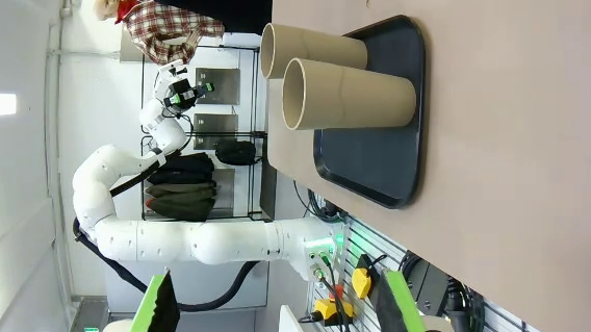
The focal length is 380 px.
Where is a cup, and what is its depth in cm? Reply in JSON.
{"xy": [326, 96], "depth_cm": 40.7}
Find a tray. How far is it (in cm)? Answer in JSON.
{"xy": [373, 161], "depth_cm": 56.4}
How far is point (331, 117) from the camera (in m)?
0.427
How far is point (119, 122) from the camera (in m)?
4.126
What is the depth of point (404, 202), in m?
0.469
